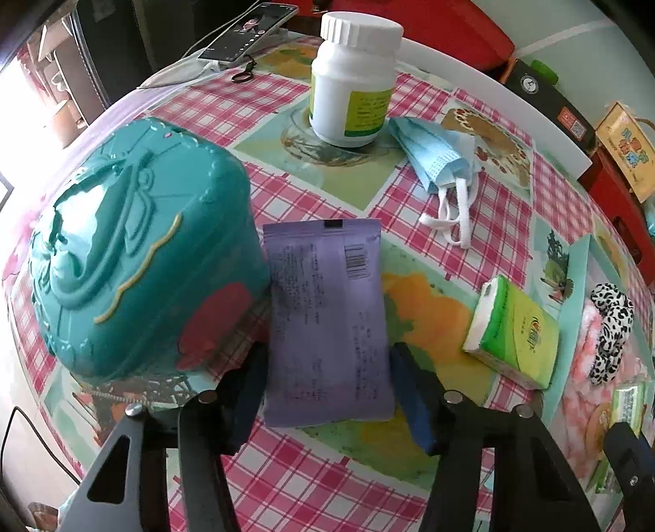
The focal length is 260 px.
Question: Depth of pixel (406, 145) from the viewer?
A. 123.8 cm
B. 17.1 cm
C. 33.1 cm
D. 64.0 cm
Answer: B.

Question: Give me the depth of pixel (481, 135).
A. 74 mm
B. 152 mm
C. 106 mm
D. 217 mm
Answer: D.

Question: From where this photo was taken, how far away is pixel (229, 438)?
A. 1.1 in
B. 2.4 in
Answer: B.

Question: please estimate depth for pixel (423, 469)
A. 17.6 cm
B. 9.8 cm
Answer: B.

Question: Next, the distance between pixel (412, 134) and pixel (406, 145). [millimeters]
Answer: 10 mm.

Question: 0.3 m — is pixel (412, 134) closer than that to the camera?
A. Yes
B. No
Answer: A.

